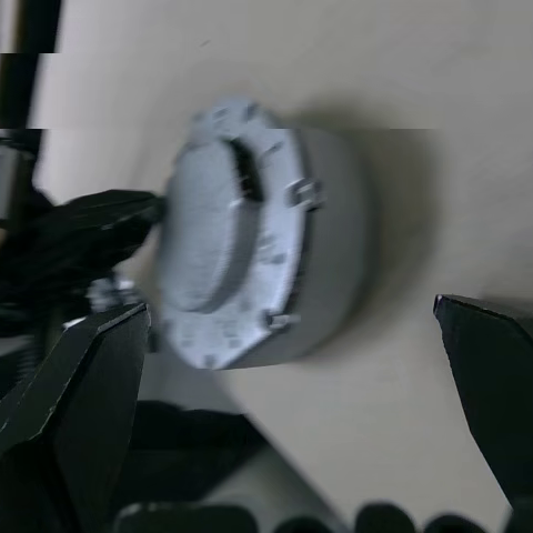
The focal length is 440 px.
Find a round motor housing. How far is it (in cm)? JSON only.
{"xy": [265, 263], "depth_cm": 11.7}
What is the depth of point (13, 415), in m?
0.059
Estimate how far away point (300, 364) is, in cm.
15.1
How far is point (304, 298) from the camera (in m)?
0.114
